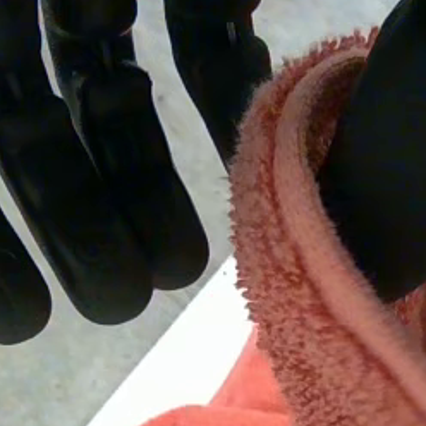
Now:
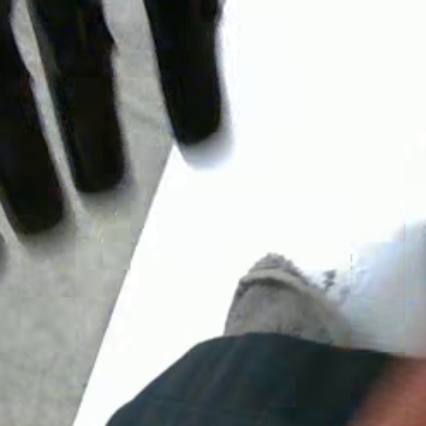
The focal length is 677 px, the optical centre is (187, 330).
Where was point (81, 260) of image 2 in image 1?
[80, 378]
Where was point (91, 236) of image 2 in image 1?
[94, 363]
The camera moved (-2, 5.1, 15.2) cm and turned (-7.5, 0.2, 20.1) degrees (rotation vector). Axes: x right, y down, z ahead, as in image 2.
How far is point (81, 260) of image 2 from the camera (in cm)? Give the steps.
Same point in image 1: (80, 378)
Lens distortion: small
With the camera's turn undone = (80, 378) rotated by (7.5, -0.2, -20.1) degrees = (86, 325)
Disparity in y = 325 − 260 = 65 px
Pixels from centre = 325 − 330 = -5 px
Depth = (focal length × move down − pixels from centre × move ahead) ÷ disparity = (677 × 5.1 − (-5) × 15.2) ÷ 65 = (3452.7 − (-76)) ÷ 65 = 3528.7 ÷ 65 = 54.3 cm
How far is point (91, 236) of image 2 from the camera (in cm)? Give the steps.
Same point in image 1: (94, 363)
Lens distortion: small
With the camera's turn undone = (94, 363) rotated by (7.5, -0.2, -20.1) degrees = (93, 306)
Disparity in y = 306 − 236 = 70 px
Pixels from centre = 306 − 330 = -24 px
Depth = (focal length × move down − pixels from centre × move ahead) ÷ disparity = (677 × 5.1 − (-24) × 15.2) ÷ 70 = (3452.7 − (-364.8)) ÷ 70 = 3817.5 ÷ 70 = 54.5 cm
